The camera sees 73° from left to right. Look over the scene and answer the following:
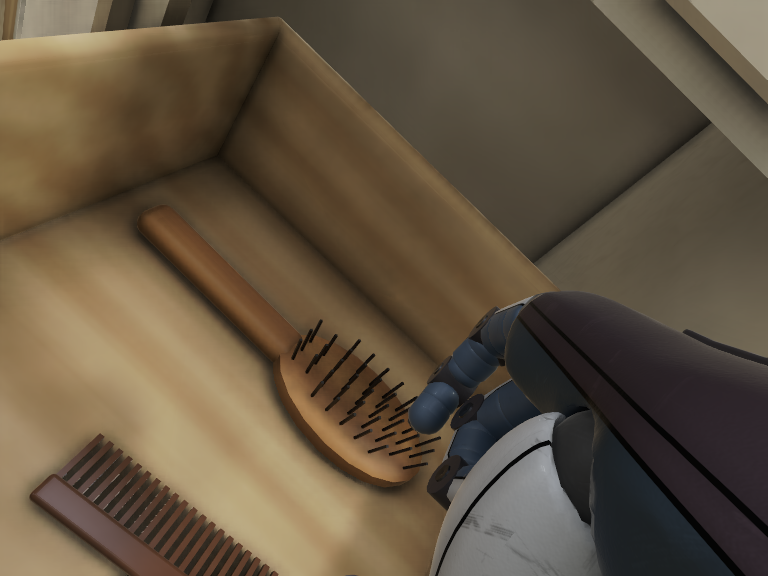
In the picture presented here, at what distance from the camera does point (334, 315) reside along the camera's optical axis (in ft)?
1.153

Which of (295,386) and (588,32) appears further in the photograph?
(588,32)

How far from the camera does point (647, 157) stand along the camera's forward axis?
0.687 m

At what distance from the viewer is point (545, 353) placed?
0.306 feet

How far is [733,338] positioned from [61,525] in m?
0.343

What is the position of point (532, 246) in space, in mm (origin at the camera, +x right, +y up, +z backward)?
(235, 66, -813)

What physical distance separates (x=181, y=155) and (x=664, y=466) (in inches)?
13.22

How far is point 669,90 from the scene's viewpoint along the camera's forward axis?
64.2 cm

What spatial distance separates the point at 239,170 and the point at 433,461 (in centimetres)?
24.3

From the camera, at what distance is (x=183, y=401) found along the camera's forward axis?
257mm

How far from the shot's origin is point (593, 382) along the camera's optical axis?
77mm

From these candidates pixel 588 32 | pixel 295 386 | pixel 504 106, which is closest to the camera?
pixel 295 386

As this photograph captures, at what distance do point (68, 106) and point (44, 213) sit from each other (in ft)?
0.233

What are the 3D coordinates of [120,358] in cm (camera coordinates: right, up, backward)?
(-12.9, -3.4, -25.1)

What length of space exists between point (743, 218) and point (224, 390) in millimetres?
390

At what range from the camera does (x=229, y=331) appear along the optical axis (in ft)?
0.971

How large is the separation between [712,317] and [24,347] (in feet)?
1.244

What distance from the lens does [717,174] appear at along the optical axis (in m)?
0.495

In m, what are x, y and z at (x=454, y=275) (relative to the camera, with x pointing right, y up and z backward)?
(0.047, 0.008, -0.340)

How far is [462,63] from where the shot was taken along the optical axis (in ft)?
2.389

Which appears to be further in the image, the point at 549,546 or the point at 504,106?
the point at 504,106

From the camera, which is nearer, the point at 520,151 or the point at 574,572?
the point at 574,572

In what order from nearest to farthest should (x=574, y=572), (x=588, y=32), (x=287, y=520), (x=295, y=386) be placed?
(x=574, y=572), (x=287, y=520), (x=295, y=386), (x=588, y=32)
